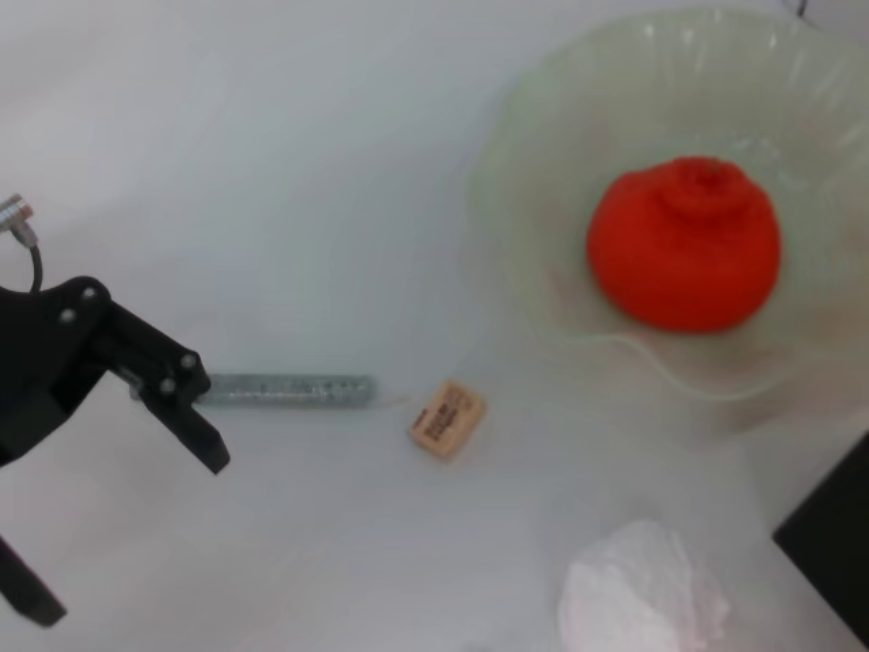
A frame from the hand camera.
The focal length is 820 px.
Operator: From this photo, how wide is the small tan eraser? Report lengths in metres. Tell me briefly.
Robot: The small tan eraser: about 0.024 metres.
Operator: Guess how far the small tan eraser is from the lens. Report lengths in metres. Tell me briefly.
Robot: Approximately 0.368 metres.
